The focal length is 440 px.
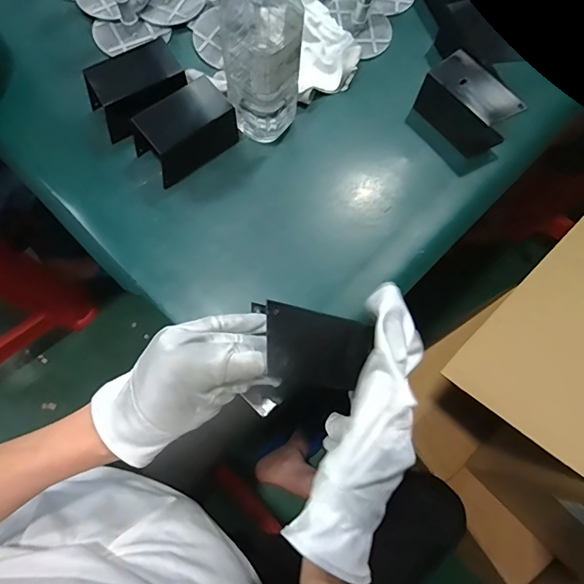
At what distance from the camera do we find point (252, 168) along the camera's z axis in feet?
1.65

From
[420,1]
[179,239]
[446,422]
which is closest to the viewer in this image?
[179,239]

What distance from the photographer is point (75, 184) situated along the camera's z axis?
19.55 inches

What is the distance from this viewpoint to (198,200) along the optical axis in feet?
1.60

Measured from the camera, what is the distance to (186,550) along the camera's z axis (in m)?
0.41

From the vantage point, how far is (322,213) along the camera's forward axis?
49.4 cm

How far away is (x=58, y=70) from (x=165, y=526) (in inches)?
20.68

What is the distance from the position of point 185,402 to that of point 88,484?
21.9 centimetres

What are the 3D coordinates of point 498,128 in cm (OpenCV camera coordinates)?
(24.6, -19.5, 51.8)

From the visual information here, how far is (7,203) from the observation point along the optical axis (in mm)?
637

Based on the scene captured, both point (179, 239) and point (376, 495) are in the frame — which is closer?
point (376, 495)

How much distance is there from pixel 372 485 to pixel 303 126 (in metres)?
0.40

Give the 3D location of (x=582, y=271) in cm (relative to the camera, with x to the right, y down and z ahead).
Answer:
(40.0, -2.8, 59.8)

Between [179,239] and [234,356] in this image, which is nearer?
[234,356]

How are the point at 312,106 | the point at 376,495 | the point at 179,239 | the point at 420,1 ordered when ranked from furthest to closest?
the point at 420,1, the point at 312,106, the point at 179,239, the point at 376,495

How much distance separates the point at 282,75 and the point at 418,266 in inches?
9.63

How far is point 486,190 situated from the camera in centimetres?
51.5

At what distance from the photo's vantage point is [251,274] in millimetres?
482

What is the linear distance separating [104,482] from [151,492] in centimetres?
5.1

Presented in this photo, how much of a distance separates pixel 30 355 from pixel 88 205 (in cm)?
82.7

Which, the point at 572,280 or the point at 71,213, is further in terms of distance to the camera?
the point at 572,280

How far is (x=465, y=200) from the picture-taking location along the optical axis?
1.670ft

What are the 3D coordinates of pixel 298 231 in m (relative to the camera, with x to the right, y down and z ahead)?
(0.007, -0.068, 0.489)
